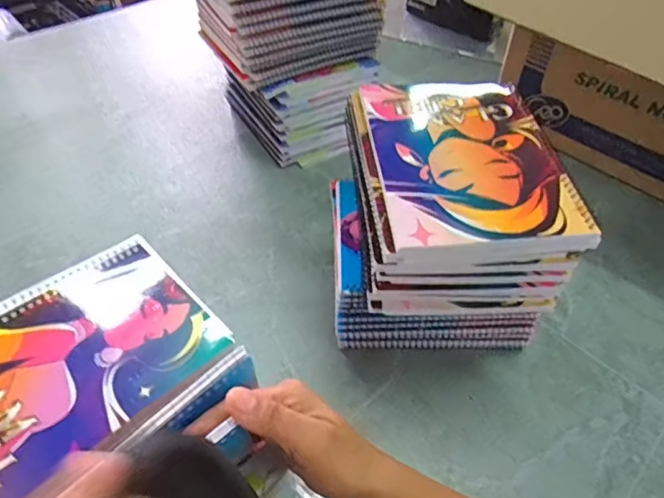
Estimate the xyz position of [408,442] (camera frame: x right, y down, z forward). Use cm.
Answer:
(7.1, 18.0, 45.5)

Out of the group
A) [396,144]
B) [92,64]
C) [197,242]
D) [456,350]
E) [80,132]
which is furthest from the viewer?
[92,64]

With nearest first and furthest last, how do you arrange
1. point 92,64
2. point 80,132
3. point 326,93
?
point 326,93 < point 80,132 < point 92,64

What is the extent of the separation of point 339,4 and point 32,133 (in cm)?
49.6

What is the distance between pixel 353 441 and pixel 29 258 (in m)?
0.491

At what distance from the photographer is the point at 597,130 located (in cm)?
69.1

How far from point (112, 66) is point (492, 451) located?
0.875m

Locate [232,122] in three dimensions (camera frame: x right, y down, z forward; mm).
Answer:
(-151, -196, 784)

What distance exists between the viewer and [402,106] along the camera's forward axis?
1.414ft

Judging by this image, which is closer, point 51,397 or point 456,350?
point 51,397

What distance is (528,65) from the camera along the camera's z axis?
708 millimetres

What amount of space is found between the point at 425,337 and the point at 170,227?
0.345 m

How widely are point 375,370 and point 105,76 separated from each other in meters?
0.727

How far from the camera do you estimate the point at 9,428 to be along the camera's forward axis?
34.9 cm

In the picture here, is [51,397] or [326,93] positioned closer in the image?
[51,397]

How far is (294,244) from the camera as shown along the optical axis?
617mm

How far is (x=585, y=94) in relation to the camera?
66.5 centimetres

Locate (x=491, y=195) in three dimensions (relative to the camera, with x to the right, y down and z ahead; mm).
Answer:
(119, -40, 361)

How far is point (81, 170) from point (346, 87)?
391 millimetres

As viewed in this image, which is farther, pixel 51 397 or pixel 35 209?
pixel 35 209

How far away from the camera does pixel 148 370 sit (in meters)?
0.375

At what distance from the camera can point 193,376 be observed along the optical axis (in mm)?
372

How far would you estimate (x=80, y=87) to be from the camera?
0.877 meters
